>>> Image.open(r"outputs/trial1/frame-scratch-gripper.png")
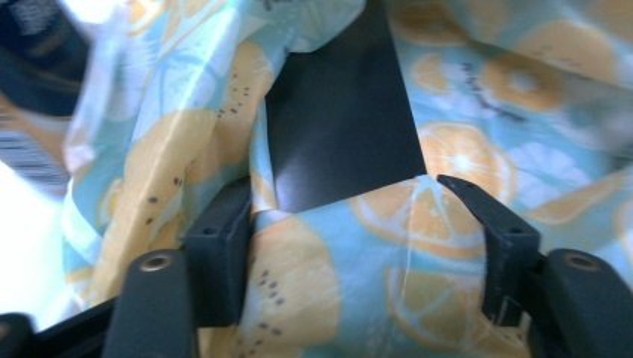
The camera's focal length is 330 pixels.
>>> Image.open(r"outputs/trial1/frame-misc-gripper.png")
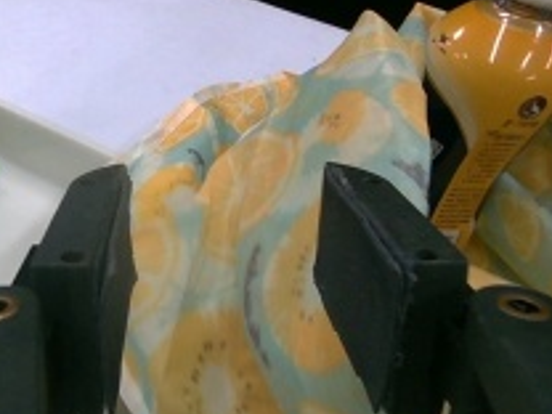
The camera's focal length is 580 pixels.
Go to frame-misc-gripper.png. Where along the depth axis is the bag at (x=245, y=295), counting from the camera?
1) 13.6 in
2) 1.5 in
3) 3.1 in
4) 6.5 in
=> 4)
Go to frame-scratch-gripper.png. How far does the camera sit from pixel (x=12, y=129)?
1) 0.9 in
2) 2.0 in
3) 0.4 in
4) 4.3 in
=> 4)
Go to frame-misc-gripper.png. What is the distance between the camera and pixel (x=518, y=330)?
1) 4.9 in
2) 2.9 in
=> 2)
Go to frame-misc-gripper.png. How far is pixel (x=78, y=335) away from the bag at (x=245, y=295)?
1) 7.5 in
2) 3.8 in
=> 2)
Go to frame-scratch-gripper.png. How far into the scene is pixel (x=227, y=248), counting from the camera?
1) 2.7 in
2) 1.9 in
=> 1)
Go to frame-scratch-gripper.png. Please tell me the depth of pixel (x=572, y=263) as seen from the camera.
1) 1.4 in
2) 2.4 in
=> 2)
